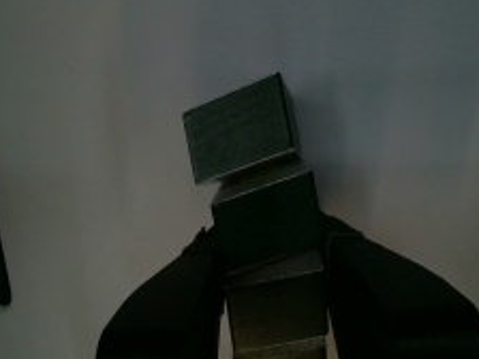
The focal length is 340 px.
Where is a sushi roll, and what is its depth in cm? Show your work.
Location: (246, 135)
Opposite edges: (190, 149), (289, 111)
Size in the image = sqrt((289 - 190)**2 + (149 - 111)**2) = 106 px
True size ~ 3.5 cm
Distance from the camera = focal length * true size / size in the image = 340 * 3.5 / 106 = 11.2 cm
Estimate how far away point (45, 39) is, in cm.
17.3
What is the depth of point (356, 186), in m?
0.15
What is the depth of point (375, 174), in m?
0.15
